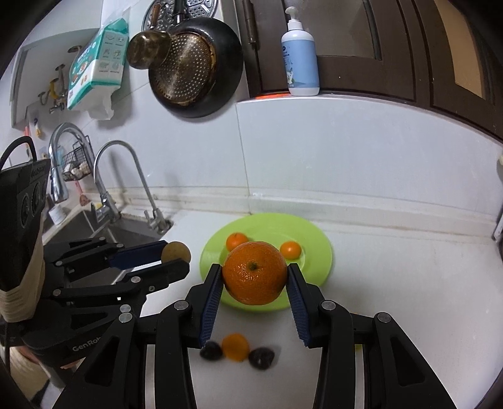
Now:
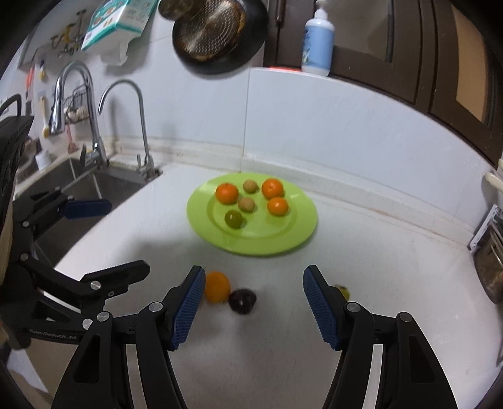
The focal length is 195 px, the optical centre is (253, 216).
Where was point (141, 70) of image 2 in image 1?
[131, 120]
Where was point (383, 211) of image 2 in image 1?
[402, 226]
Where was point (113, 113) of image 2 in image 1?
[114, 165]
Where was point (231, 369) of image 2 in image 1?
out of view
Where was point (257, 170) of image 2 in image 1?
[266, 209]
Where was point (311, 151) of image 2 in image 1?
[317, 179]
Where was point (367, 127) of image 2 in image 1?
[371, 142]
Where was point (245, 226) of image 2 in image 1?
hidden
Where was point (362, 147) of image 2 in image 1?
[370, 164]
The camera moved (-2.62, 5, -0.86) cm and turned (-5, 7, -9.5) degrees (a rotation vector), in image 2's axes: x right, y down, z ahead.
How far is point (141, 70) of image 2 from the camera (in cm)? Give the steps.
Match in image 1: (131, 120)
Lens distortion: too large to triangulate
Estimated depth ≈ 35.9 cm
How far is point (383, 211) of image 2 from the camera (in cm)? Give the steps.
Match in image 1: (402, 226)
Lens distortion: too large to triangulate
Estimated depth ≈ 37.2 cm
